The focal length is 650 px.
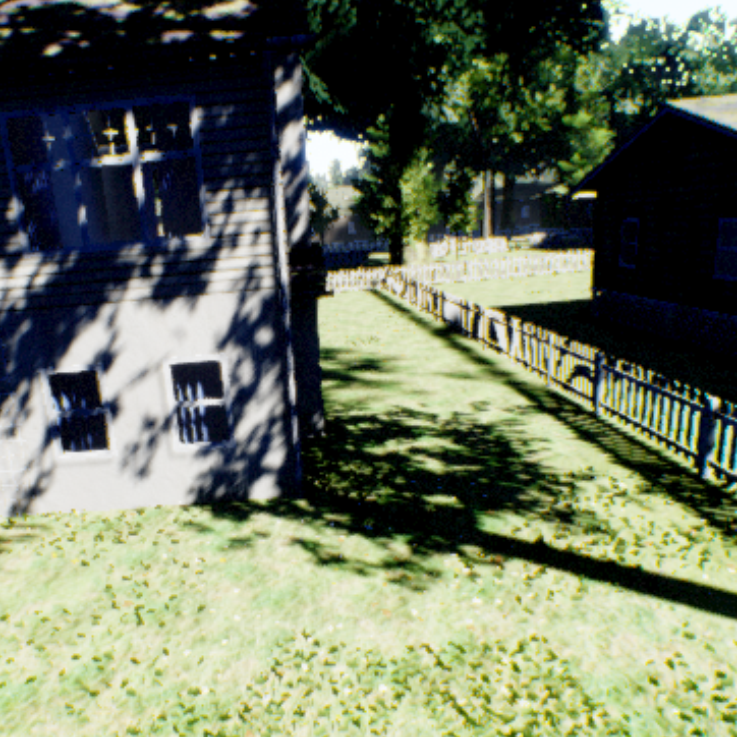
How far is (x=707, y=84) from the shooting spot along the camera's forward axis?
259 ft

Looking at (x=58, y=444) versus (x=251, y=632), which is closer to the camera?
(x=251, y=632)

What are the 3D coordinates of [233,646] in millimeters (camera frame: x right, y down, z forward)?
(-1522, 3120, 6932)

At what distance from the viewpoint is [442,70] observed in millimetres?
40251

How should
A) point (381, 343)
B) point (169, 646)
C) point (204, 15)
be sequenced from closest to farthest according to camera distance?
point (169, 646), point (204, 15), point (381, 343)

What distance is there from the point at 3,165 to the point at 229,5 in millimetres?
4053

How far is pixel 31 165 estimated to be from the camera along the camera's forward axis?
920cm

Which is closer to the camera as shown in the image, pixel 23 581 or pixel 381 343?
pixel 23 581

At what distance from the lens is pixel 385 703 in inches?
242

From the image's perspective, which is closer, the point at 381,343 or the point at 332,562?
the point at 332,562

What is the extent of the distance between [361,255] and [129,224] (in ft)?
145

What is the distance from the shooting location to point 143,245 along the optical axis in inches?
381

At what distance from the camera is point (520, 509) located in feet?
33.8

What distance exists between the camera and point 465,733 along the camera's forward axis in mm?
5802

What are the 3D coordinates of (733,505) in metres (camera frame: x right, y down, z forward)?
(5.17, 2.05, 10.36)

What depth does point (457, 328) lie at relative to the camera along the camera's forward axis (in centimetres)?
2541

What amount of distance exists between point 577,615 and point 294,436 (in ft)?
16.1

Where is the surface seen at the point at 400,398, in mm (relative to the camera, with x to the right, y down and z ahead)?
(684, 794, 16747)

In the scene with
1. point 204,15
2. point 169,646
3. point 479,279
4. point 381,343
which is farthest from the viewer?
point 479,279

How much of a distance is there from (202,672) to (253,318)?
5.46m

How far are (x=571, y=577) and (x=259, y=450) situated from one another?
4.99 metres

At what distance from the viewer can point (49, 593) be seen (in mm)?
7937

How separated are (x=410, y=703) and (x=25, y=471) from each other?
7487mm
